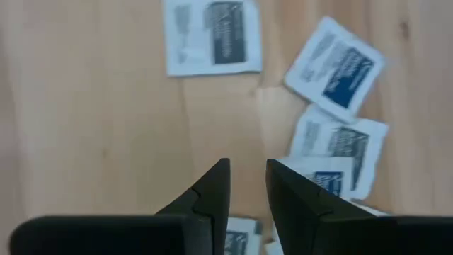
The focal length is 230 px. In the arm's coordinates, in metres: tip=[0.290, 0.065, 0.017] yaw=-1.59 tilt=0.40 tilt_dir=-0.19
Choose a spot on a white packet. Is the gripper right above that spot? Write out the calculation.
White packet: at (211, 27)
Going straight down, the gripper lands at: (241, 161)
Offset right in the picture ≈ -0.018 m
Offset up in the picture ≈ 0.078 m
Picture right, in the arm's axes = (cos(yaw), sin(yaw)) = (cos(-1.59), sin(-1.59)) = (-0.019, -1.000)
Picture up, in the arm's axes = (-sin(yaw), cos(yaw)) = (1.000, -0.019)
Move = offset right × picture right + offset up × picture up = -0.018 × (-0.019, -1.000) + 0.078 × (1.000, -0.019) = (0.078, 0.017) m
New position = tip + move = (0.290, 0.065) + (0.078, 0.017) = (0.368, 0.082) m
Distance to move = √(0.078² + 0.017²) = 0.080 m
Lined up (within 0.02 m)? 0.080 ≥ 0.02, so no
